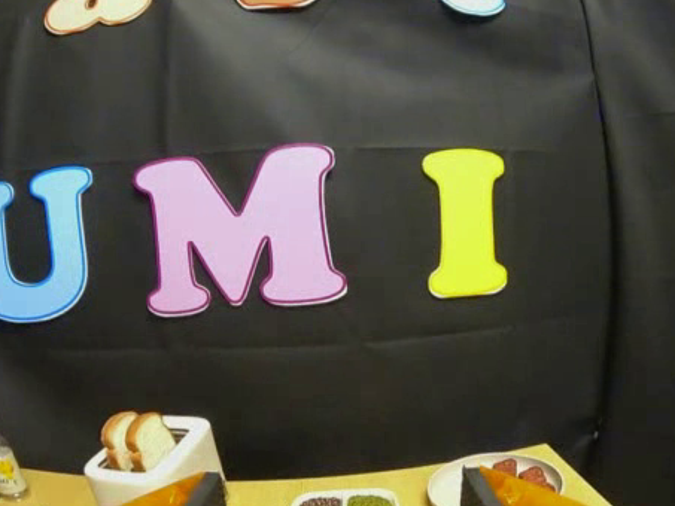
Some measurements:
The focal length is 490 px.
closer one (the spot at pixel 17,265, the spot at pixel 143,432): the spot at pixel 143,432
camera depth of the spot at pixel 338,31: 35 in
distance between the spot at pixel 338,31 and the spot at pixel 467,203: 19 in
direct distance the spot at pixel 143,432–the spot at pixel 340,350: 16 in
